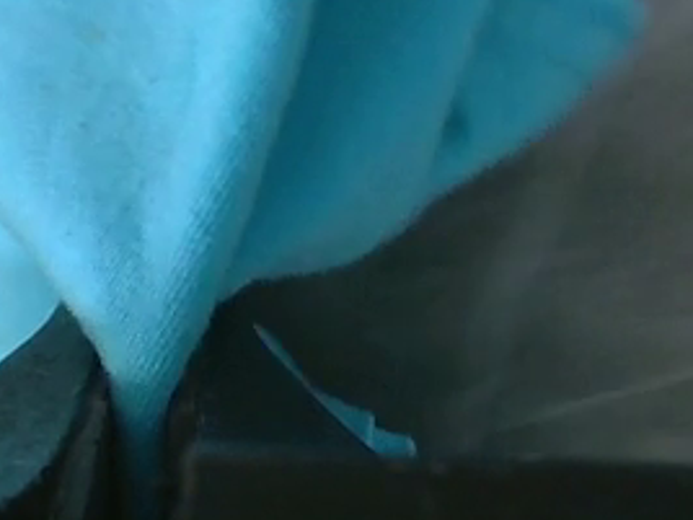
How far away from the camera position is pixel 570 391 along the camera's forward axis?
20.2 centimetres

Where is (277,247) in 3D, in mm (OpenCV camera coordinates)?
(-8, -2, 120)

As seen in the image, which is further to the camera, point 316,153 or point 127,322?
point 316,153

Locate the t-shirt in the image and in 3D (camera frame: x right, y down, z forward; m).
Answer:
[130,65], at (-0.026, -0.023, 0.119)

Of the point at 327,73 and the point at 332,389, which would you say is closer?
the point at 327,73

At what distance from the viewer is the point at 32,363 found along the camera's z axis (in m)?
0.095

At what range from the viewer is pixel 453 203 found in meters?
0.204

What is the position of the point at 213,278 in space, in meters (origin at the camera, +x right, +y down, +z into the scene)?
(-0.014, 0.002, 0.106)

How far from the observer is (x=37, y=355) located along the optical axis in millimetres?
96

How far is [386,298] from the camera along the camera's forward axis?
0.217 metres

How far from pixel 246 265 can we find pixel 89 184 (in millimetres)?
20

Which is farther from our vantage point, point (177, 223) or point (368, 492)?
point (177, 223)

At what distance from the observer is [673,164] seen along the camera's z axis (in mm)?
182

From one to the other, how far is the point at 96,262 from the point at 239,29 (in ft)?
0.103

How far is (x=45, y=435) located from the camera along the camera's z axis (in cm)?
7.7

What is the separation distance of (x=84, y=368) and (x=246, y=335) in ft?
0.060

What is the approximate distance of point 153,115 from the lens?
0.377 feet

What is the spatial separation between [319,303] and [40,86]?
0.115m
